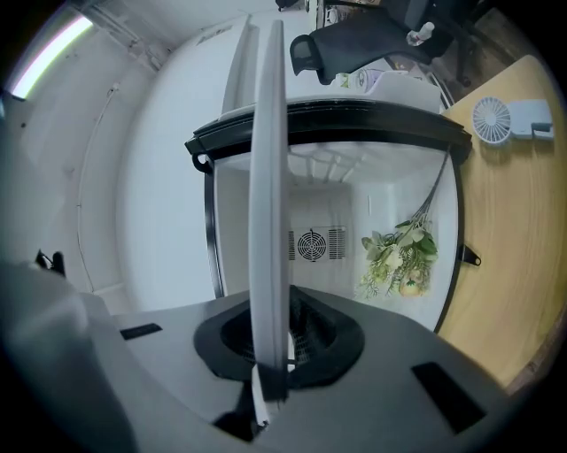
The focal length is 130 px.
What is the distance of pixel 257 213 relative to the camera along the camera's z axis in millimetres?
63

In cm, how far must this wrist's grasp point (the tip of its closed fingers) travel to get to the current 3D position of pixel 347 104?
21.6

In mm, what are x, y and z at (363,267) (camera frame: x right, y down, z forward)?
(252, 141, 374)

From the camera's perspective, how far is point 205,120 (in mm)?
648

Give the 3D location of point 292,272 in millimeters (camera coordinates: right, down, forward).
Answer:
(29, 153, 402)

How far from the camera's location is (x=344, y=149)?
0.17 metres

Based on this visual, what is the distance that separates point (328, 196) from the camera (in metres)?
0.38

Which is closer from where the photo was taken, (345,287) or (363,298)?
(363,298)

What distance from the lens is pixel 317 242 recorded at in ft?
1.27

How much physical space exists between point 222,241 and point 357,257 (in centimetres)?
37.7

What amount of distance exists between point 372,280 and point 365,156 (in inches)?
10.38

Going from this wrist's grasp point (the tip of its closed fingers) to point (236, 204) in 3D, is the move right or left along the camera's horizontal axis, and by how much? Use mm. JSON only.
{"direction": "left", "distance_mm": 83}

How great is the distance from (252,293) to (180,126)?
3.977 feet

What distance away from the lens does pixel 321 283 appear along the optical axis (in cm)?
39.3

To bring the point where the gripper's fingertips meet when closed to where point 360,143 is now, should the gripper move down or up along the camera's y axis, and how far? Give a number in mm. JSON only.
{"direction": "up", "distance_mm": 168}

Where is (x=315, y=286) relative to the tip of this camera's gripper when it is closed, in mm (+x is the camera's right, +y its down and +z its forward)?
(109, 147, 287)

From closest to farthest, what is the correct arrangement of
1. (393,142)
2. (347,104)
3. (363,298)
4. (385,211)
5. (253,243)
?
(253,243) < (347,104) < (393,142) < (363,298) < (385,211)

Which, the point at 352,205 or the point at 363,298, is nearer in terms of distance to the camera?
the point at 363,298

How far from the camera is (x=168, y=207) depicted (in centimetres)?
62.8

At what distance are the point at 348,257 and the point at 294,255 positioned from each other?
16.7 cm

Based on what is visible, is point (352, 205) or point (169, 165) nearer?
point (352, 205)

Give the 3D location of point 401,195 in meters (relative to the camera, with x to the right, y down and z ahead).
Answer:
(0.324, -0.077, 0.293)

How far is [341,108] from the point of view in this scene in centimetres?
12.2

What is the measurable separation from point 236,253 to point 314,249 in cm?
23.3

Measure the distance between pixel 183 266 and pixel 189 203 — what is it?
34.3cm

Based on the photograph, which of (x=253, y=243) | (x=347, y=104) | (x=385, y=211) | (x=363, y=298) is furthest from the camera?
(x=385, y=211)

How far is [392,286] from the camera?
221mm
